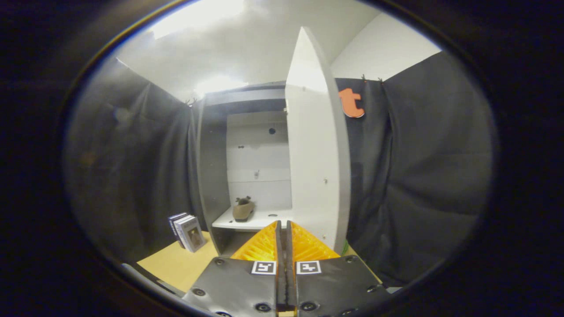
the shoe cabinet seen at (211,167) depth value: 55 cm
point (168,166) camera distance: 77 cm
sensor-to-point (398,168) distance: 68 cm
